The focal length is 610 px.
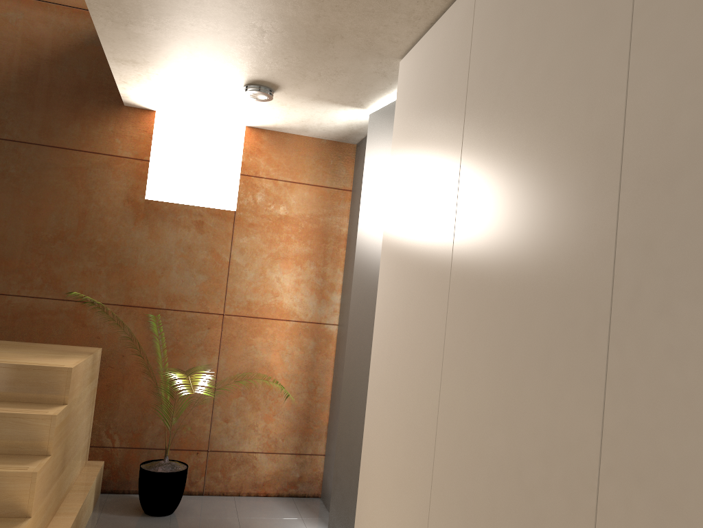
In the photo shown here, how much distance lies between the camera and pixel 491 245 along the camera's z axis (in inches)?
68.5

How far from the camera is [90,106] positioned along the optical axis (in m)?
3.98

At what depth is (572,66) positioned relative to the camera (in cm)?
144

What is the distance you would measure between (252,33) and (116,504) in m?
2.90

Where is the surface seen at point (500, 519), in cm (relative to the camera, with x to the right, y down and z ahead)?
(37, 64, 153)

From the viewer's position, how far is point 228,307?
4.16m

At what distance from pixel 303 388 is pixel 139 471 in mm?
1181

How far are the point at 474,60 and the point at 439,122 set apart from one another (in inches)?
11.7

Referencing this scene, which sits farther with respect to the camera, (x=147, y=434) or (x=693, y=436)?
(x=147, y=434)

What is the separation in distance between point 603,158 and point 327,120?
280cm

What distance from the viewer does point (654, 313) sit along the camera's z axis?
3.60 ft

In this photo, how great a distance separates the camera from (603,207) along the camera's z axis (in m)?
1.27

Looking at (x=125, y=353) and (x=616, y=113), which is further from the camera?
(x=125, y=353)

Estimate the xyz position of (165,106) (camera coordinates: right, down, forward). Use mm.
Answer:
(-1218, -1025, 3978)

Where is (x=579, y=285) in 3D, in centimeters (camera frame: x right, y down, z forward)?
(50, 5, 132)

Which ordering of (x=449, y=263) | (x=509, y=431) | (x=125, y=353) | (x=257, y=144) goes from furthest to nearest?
1. (x=257, y=144)
2. (x=125, y=353)
3. (x=449, y=263)
4. (x=509, y=431)

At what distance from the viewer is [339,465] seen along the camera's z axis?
3.42 metres

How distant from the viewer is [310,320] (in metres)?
4.30

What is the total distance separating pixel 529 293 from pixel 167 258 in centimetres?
306

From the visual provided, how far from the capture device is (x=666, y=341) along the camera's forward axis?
3.49 feet

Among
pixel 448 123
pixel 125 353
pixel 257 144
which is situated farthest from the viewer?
pixel 257 144

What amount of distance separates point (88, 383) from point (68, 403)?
0.56 m

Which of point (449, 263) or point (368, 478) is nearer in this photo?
point (449, 263)
